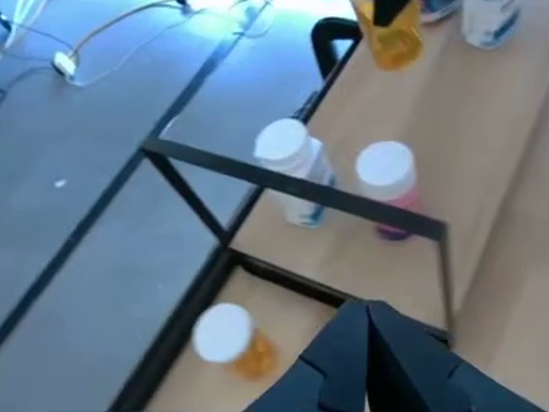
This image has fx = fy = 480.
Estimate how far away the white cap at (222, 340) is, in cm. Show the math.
Real size ≈ 4.5 cm
Endpoints: (222, 303), (222, 362)
Apparent size = 362 - 303 = 59 px
Distance from the camera = focal length * real size / apparent size = 480 * 4.5 / 59 = 36.6 cm
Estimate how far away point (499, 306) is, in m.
0.374
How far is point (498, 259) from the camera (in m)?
0.393
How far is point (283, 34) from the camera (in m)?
1.953
